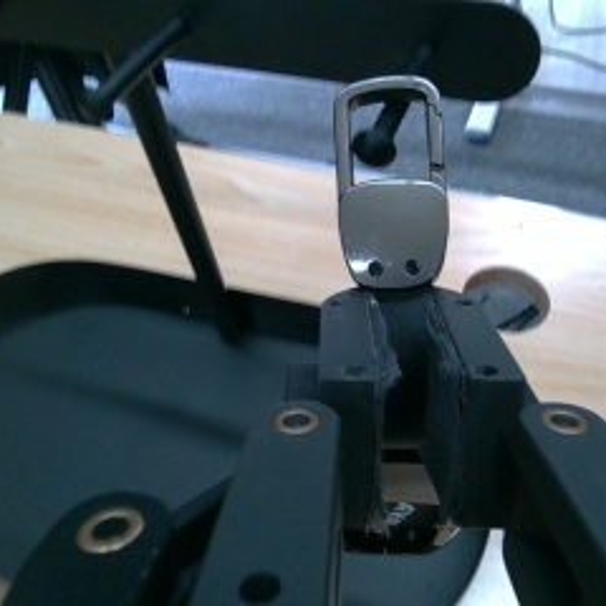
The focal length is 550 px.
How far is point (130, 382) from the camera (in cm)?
28.7
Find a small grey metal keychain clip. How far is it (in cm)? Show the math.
Location: (392, 208)
Opposite edges: (386, 76), (397, 286)
Apparent size = sqrt((397 - 386)**2 + (286 - 76)**2) = 210 px
True size ~ 4.2 cm
Depth = focal length * true size / apparent size = 550 * 4.2 / 210 = 11.0 cm
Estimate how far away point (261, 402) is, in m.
0.277
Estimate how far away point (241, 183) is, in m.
0.394
